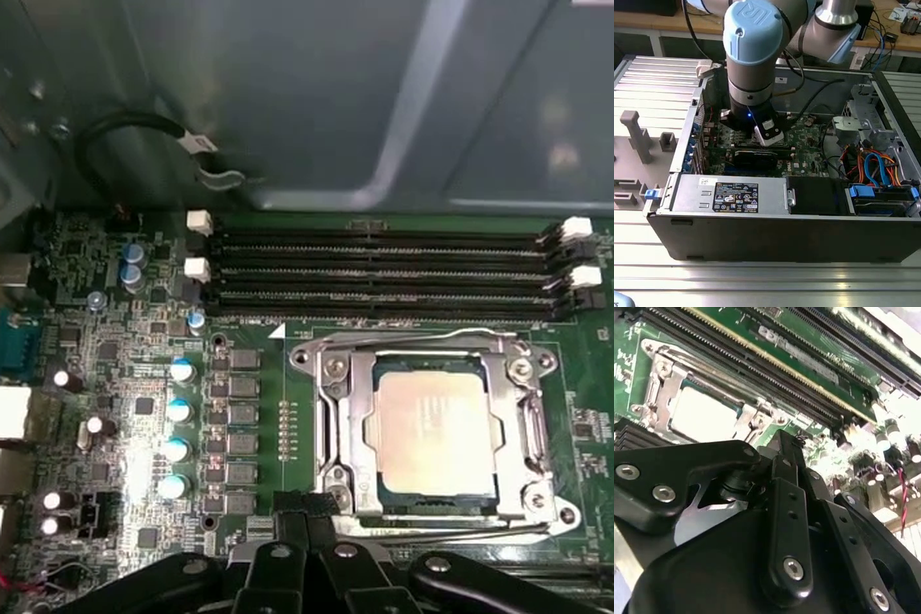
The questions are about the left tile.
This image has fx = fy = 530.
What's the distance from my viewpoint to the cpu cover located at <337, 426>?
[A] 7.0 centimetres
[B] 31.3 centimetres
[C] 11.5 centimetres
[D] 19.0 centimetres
D
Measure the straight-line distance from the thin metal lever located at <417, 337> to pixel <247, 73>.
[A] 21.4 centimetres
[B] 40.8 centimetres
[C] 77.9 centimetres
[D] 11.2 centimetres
D
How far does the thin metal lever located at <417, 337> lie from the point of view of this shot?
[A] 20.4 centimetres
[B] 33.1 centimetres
A
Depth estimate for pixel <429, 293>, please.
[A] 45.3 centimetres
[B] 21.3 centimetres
B
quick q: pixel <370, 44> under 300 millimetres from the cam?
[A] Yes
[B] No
A
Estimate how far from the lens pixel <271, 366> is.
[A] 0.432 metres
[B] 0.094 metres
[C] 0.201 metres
C
